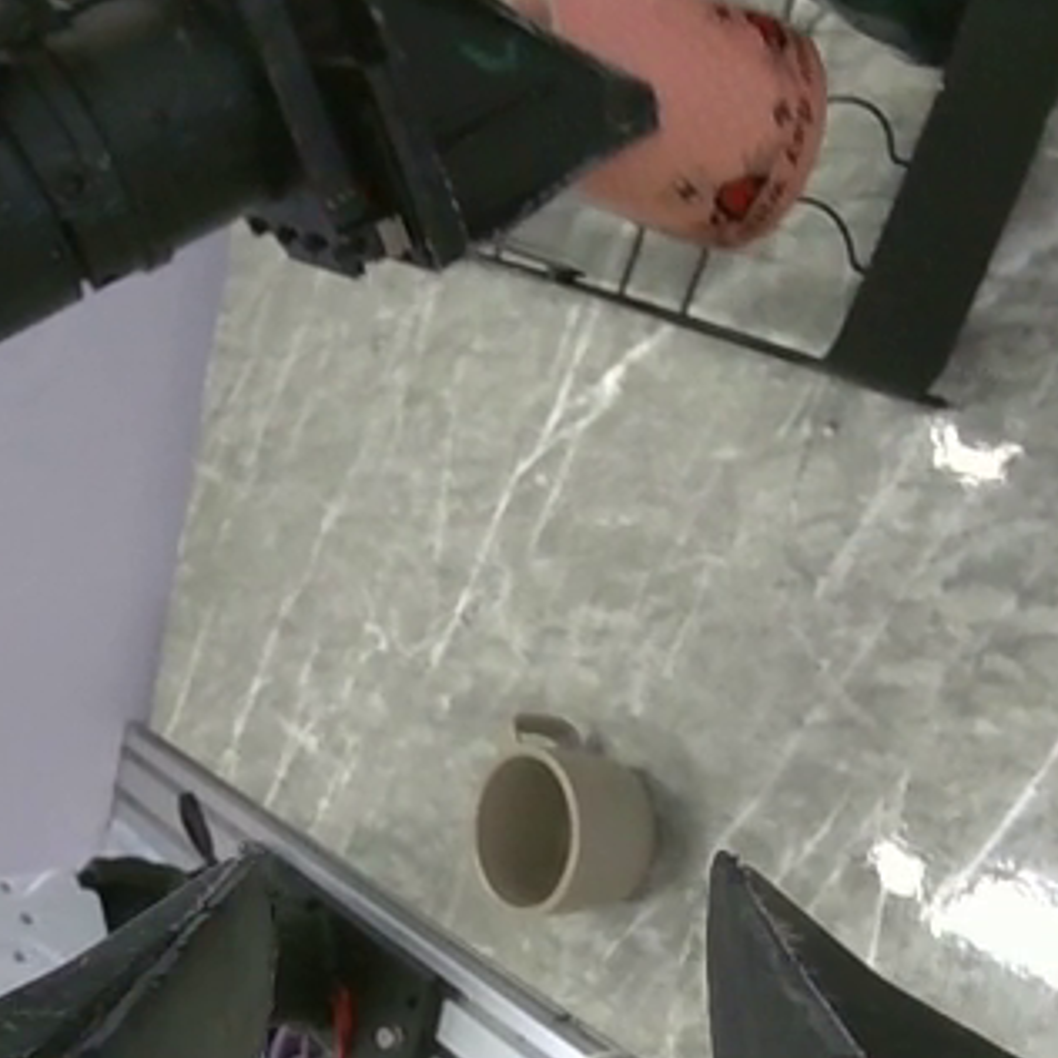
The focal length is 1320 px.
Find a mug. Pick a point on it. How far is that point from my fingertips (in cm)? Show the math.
Where the fingertips would meet: pixel (483, 889), depth ≈ 14.9 cm
Mug: pixel (560, 808), depth ≈ 53.7 cm
Ahead = object depth - fingertip depth = 53.7 - 14.9 = 38.8 cm
Right of the fingertips ≈ 1.8 cm
Down from the fingertips ≈ 1.5 cm
Total distance = √(ahead² + right² + down²) = √(38.8² + 1.8² + 1.5²) = 38.9 cm
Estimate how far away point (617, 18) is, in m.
0.35
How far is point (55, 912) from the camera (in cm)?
57.5
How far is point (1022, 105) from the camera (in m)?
0.38
